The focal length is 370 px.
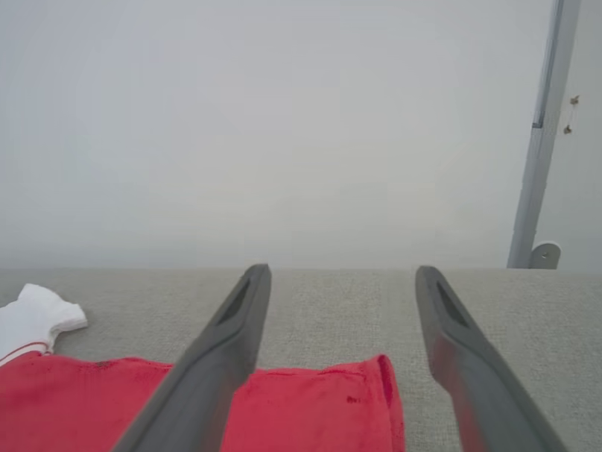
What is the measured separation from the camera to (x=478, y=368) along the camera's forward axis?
6.9 centimetres

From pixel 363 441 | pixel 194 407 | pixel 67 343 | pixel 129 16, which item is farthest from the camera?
pixel 129 16

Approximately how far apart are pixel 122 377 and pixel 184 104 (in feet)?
1.130

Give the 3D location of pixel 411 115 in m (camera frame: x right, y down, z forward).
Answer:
(0.135, -0.135, 0.442)

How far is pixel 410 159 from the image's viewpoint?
46.6 centimetres

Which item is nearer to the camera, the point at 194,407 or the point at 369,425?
the point at 194,407

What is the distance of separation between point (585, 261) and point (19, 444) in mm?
687

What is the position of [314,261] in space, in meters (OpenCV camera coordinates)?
(0.022, 0.054, 0.564)

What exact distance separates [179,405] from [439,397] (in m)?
0.208

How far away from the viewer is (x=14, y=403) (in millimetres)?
273

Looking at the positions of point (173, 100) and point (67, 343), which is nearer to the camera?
point (67, 343)

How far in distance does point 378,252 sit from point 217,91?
12.00 inches

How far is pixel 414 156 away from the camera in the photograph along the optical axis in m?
0.463

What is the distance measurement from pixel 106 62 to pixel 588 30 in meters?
0.576

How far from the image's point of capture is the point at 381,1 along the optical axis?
394 millimetres

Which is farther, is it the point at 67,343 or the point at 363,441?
the point at 67,343

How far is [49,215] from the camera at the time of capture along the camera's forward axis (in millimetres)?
622

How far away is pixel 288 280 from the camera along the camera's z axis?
0.384 m

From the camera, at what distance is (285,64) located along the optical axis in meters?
0.444

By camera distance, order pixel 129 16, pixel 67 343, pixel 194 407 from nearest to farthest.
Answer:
1. pixel 194 407
2. pixel 67 343
3. pixel 129 16

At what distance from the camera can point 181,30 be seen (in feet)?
1.471

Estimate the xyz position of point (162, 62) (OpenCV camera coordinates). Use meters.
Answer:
(-0.167, -0.198, 0.472)

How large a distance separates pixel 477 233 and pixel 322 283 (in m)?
0.260
